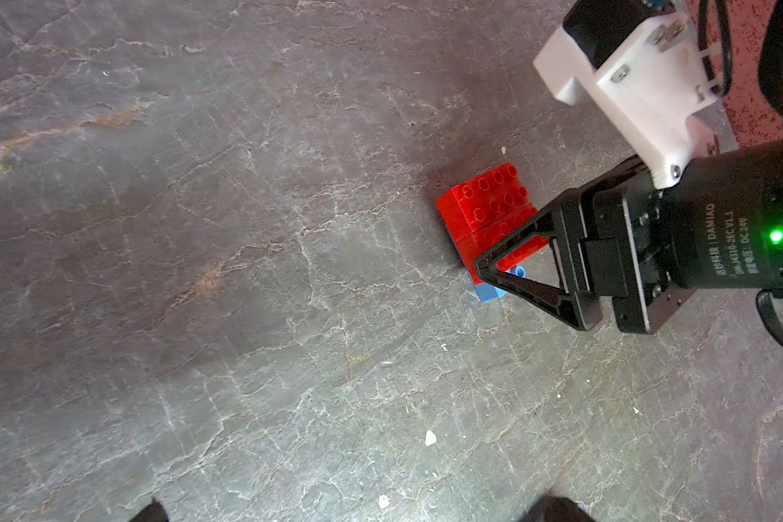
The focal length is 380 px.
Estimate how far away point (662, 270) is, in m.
0.180
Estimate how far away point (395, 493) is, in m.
0.237
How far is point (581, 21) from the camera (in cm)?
18.5
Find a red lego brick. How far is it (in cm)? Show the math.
Position in the image: (488, 196)
Endpoints: (444, 220), (519, 182)
Apparent size = √((519 - 444)² + (220 - 182)²) = 84 px
Real size ≈ 6.3 cm
Distance from the camera = focal length × real size / apparent size = 380 × 6.3 / 84 = 28.5 cm
